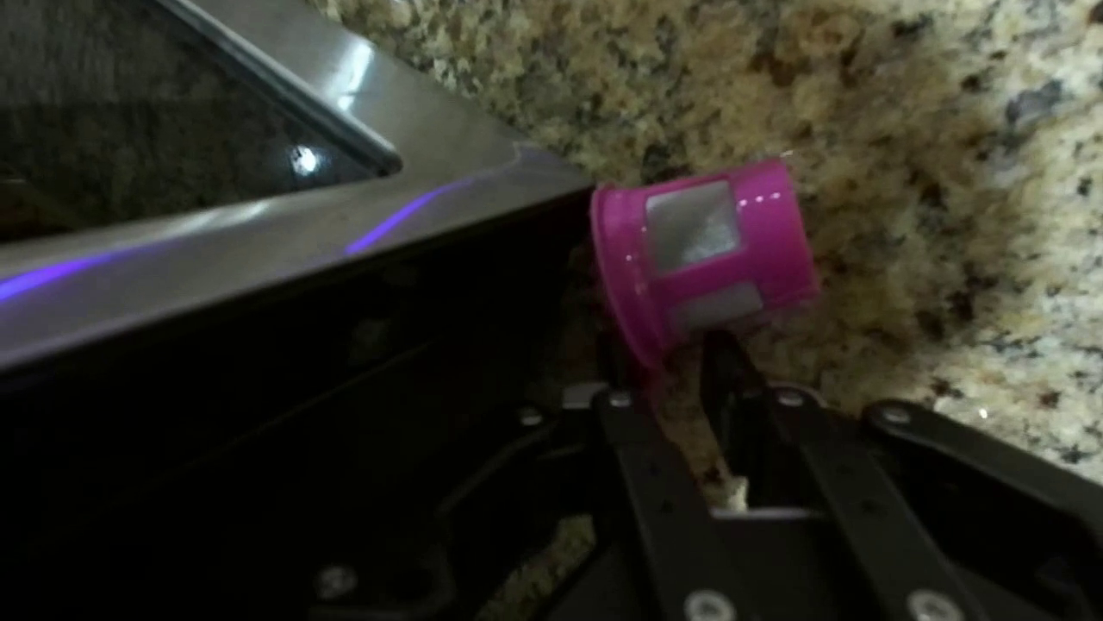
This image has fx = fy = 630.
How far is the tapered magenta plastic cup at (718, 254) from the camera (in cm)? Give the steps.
Physical size ≈ 4.4 cm
Edges: (603, 284), (804, 232)
Size in pixels = √((804 - 603)² + (284 - 232)²) = 208 px
Distance from the camera = focal length × physical size / size in pixels = 630 × 4.4 / 208 = 13.3 cm
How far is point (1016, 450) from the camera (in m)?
0.109
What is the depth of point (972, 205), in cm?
14.9
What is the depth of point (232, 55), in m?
0.147
